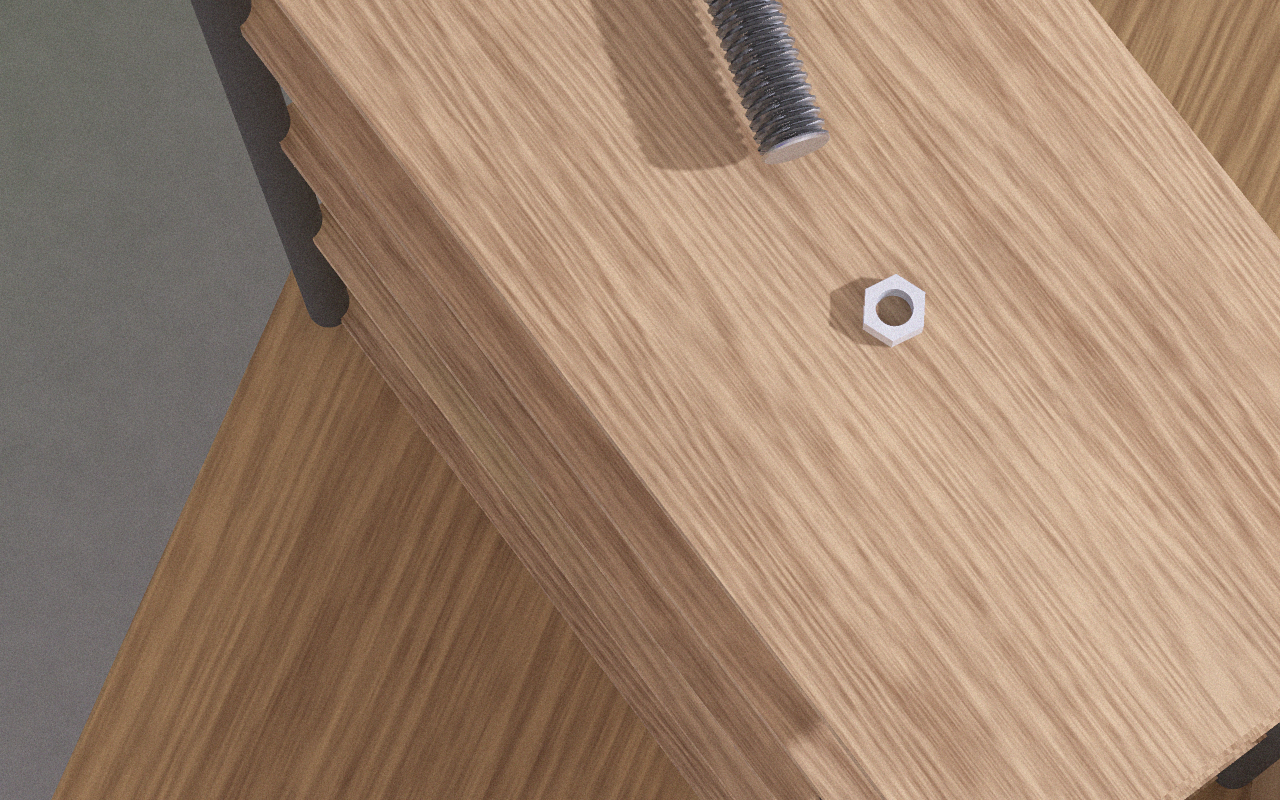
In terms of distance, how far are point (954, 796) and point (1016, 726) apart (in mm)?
25

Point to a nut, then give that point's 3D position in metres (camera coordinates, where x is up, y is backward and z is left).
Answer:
[899,290], at (0.029, -1.162, -0.070)

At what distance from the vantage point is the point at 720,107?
3.870ft

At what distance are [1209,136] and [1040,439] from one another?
634 millimetres

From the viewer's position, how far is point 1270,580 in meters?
1.15

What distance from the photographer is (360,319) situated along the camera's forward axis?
174.9 centimetres

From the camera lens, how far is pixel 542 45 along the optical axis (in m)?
1.18

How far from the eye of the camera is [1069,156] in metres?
1.18

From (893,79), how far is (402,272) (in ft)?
1.05

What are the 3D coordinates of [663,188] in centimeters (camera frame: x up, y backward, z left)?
(5.7, -117.5, -0.6)

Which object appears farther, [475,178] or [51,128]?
[51,128]

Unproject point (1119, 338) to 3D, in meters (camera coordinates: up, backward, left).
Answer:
(0.017, -1.167, -0.129)

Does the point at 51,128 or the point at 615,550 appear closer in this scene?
the point at 615,550

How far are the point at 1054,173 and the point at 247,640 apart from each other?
640mm

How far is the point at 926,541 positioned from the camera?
3.793 feet

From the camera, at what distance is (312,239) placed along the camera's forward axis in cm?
161.1

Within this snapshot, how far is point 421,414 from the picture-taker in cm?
174.1

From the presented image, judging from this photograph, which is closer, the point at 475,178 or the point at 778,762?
the point at 475,178
